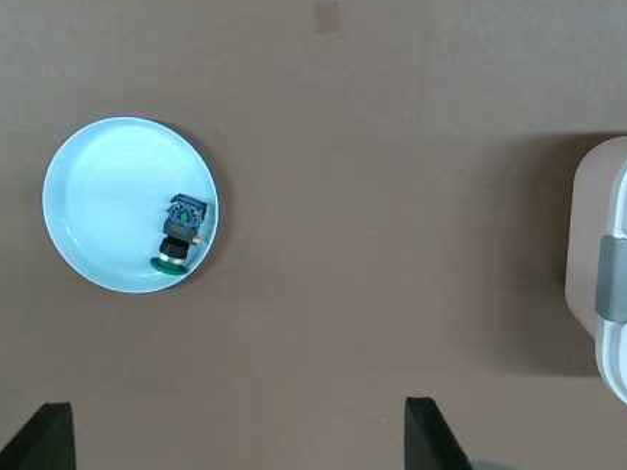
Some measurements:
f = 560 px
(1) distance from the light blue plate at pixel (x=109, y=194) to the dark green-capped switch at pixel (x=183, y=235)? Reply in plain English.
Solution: The dark green-capped switch at pixel (x=183, y=235) lies at a distance from the light blue plate at pixel (x=109, y=194) of about 96 mm.
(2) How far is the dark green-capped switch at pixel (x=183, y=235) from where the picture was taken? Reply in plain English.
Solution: The dark green-capped switch at pixel (x=183, y=235) sits 561 mm from the camera.
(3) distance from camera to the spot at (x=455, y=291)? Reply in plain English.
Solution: The spot at (x=455, y=291) appears at a camera distance of 601 mm.
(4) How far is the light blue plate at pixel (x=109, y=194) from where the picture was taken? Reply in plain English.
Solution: Along the camera's viewing axis, the light blue plate at pixel (x=109, y=194) is 578 mm out.
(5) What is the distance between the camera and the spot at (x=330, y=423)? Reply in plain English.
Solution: Seen from the camera, the spot at (x=330, y=423) lies at a depth of 641 mm.
